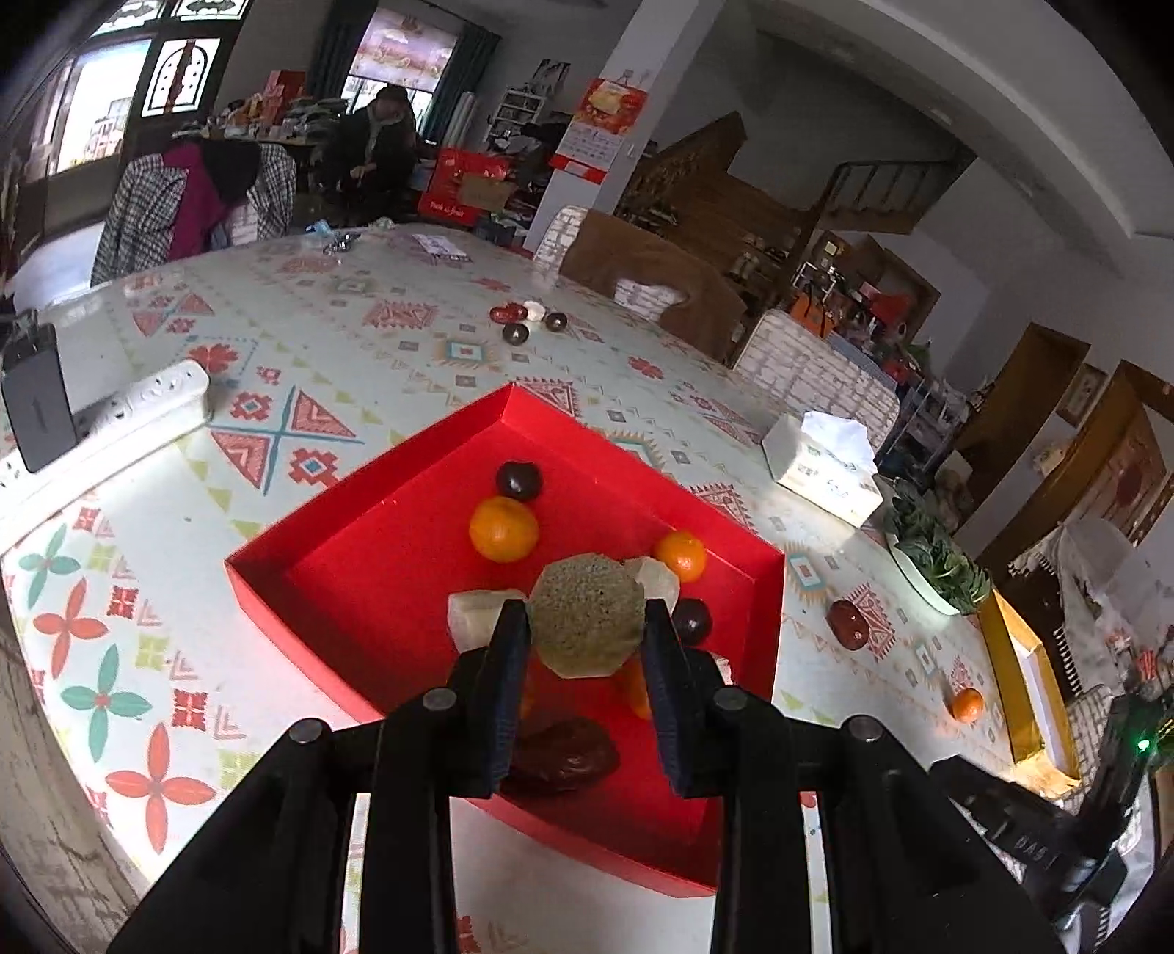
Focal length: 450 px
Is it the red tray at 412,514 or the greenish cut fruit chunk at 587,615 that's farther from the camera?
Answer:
The red tray is farther.
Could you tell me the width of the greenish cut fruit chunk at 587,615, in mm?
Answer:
Roughly 30 mm.
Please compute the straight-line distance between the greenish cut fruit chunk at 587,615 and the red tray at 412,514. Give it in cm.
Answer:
Estimated: 16.0 cm.
